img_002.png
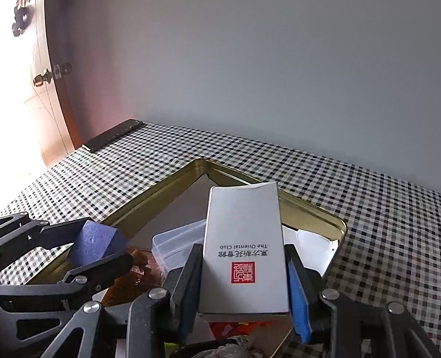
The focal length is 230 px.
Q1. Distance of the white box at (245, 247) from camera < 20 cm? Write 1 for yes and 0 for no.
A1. 1

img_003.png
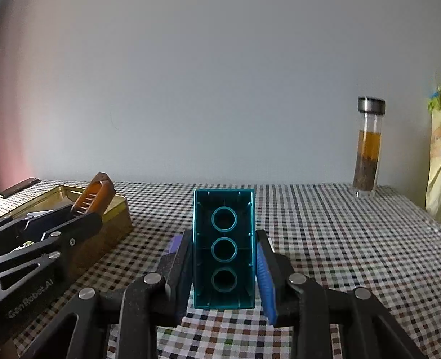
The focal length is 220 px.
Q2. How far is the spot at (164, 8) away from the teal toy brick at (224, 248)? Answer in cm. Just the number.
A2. 48.4

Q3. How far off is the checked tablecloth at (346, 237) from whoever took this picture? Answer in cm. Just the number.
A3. 25.7

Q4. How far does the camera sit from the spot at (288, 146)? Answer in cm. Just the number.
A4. 42.8

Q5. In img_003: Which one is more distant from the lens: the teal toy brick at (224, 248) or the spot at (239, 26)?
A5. spot at (239, 26)

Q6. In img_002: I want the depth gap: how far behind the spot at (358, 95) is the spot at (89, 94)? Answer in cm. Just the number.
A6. 36.3

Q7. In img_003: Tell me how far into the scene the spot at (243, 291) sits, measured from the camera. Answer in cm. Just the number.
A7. 10.7

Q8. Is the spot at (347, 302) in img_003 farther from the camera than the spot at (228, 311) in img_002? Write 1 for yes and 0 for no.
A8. 0

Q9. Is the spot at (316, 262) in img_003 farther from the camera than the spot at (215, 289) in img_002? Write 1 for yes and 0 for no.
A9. 1

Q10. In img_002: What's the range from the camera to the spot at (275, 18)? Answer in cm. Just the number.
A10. 27.9

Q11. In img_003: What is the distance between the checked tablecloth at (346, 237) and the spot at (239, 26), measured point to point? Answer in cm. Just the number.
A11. 41.2

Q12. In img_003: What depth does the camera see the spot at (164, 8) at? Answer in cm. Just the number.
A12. 35.7

